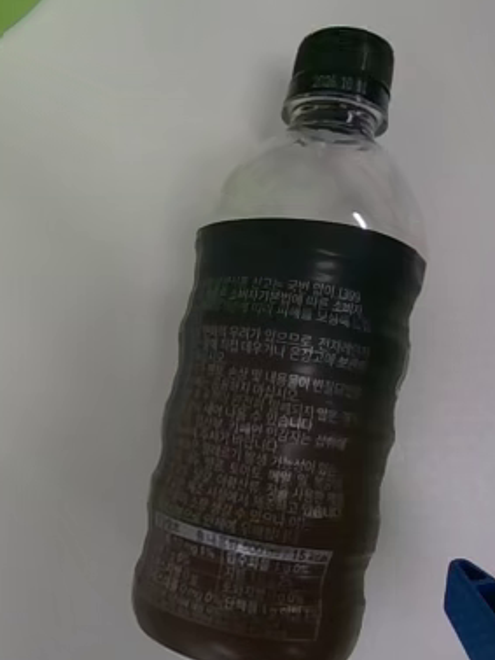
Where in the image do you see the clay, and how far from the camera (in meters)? Can't see any clay
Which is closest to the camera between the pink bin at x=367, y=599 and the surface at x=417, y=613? Not visible
Please tell me the depth of the surface at x=298, y=470 as seen from the camera. I need it in meters. Just the number. 0.177
Is a bottle visible? Return a boolean. True
Depth of the surface at x=424, y=442 from the viewer in meters? Just the number. 0.239
